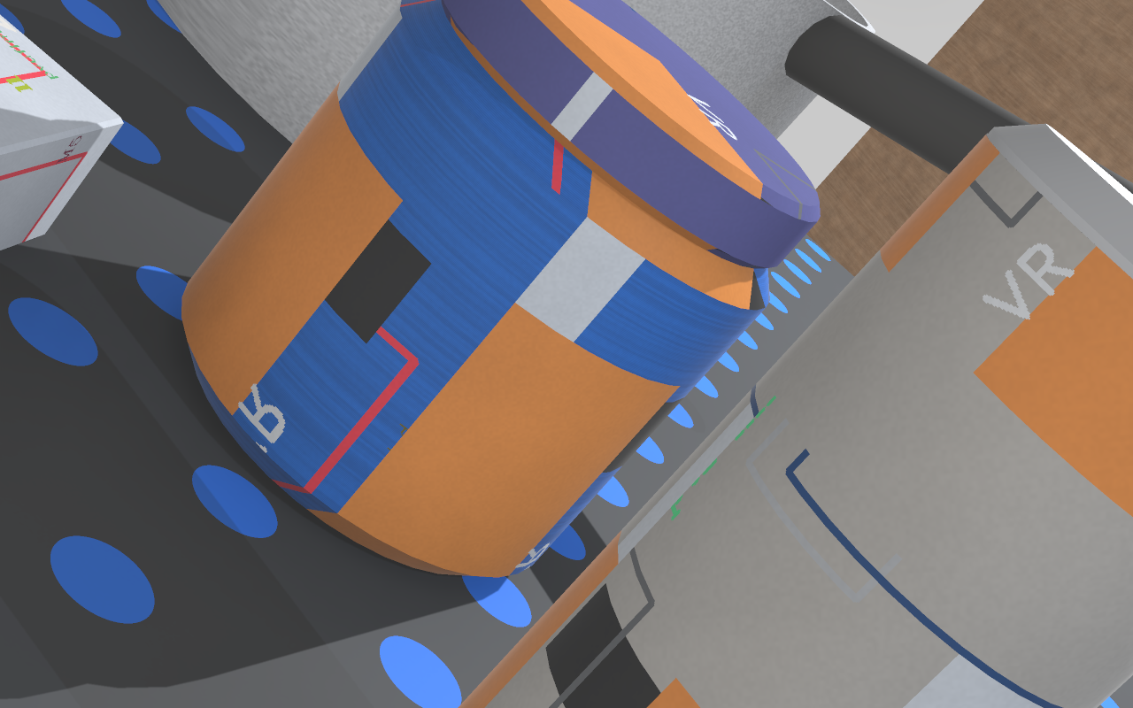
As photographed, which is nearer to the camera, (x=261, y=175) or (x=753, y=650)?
(x=753, y=650)

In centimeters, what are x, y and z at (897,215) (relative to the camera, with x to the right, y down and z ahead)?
(107.9, -45.1, 539.1)

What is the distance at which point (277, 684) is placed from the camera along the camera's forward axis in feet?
0.816

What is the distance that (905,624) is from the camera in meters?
0.169

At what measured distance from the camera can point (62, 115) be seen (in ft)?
0.923

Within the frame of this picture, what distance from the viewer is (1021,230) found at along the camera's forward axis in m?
0.166

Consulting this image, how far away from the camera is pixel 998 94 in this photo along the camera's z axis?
5.273 m

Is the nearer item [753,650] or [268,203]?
[753,650]

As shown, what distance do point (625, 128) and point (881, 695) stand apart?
120 millimetres

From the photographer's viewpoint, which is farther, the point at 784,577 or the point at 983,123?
the point at 983,123

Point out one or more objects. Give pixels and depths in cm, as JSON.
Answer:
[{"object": "jar", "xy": [489, 274], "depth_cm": 27.2}]

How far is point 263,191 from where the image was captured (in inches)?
11.95

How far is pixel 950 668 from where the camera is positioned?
0.170 metres

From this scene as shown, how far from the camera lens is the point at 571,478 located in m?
0.299

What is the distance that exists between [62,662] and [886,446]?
0.381ft

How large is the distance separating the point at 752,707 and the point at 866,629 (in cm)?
1.5

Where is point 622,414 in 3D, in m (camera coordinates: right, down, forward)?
(0.010, 0.011, 0.292)

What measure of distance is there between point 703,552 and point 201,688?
90mm
